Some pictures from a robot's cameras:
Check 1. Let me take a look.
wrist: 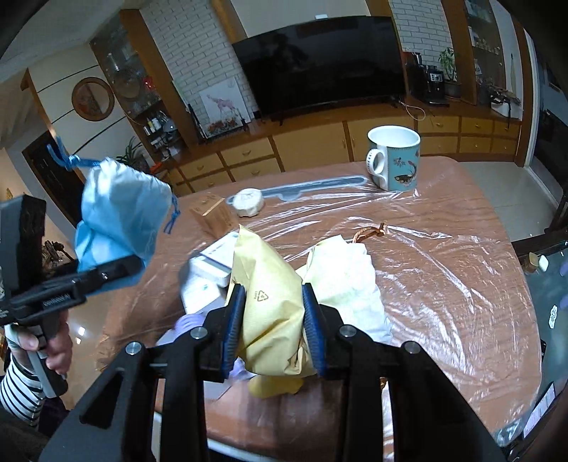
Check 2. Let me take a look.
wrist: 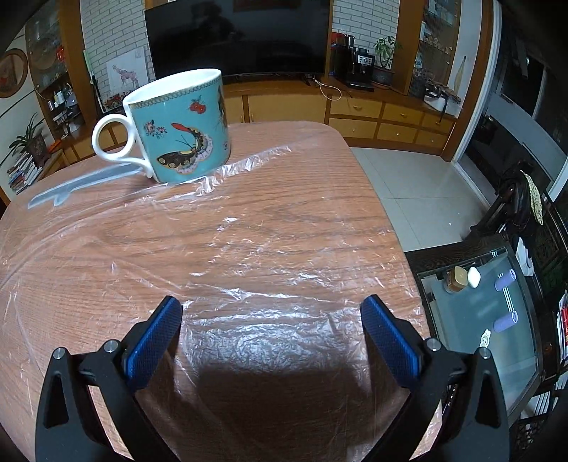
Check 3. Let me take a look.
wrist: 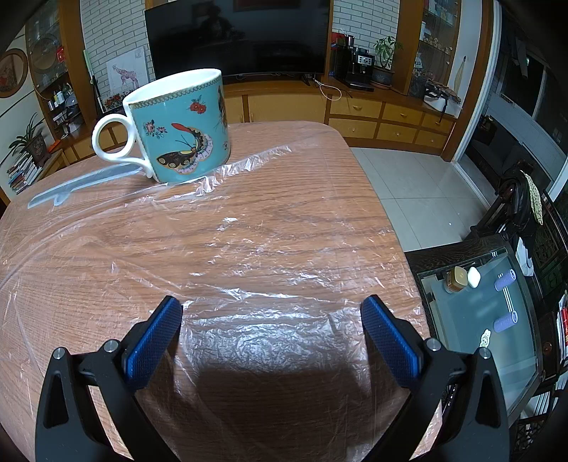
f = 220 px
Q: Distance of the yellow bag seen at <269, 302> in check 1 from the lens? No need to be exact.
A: 0.10 m
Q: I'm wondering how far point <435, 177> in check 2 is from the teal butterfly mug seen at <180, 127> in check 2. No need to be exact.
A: 2.05 m
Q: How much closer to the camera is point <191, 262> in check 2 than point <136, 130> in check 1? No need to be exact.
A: 1.66 m
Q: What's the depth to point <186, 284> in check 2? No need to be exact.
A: 0.12 m
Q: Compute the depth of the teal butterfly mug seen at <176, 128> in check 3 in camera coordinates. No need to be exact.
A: 0.13 m
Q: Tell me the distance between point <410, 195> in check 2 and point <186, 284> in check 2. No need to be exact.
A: 1.60 m
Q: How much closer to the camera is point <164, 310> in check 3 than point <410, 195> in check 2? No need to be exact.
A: 1.22 m
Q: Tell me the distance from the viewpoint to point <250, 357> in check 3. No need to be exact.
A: 0.10 m
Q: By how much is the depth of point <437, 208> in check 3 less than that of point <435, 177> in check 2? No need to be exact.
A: 0.22 m
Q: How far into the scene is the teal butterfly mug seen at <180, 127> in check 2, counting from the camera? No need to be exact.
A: 0.13 m
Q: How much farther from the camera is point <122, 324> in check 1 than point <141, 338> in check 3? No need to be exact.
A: 0.23 m
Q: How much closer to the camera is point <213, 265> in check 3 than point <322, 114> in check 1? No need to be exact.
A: 1.39 m
